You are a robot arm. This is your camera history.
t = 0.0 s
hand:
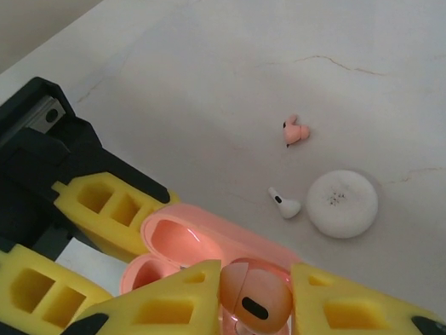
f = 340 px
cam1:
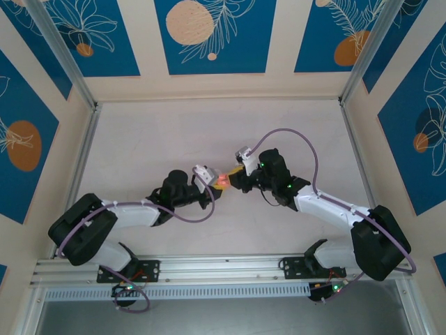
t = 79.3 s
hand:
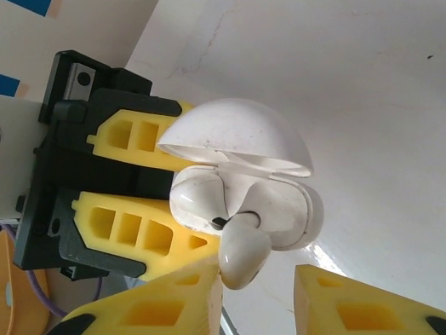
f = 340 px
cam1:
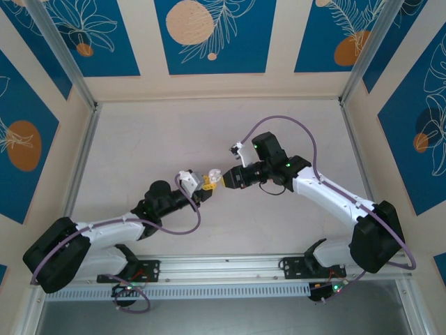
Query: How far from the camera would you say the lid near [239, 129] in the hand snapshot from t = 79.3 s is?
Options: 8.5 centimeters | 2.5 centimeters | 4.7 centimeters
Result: 8.5 centimeters
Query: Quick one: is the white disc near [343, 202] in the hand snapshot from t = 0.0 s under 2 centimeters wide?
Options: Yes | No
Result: No
